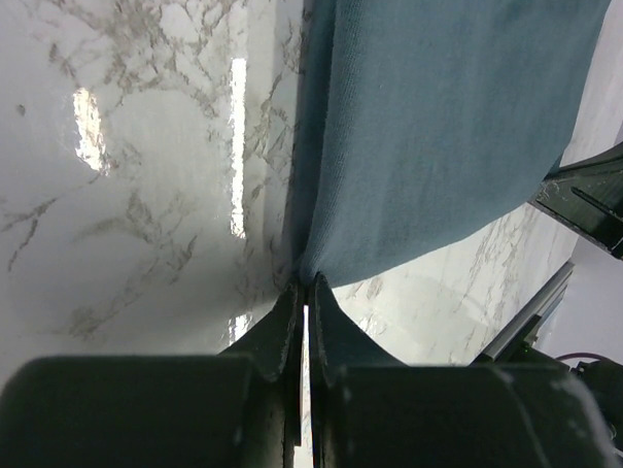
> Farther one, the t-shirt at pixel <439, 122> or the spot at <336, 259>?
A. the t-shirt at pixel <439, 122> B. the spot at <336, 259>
A.
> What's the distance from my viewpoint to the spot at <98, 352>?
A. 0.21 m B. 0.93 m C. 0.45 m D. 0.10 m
D.
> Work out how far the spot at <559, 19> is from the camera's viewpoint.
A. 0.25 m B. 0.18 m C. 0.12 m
A.
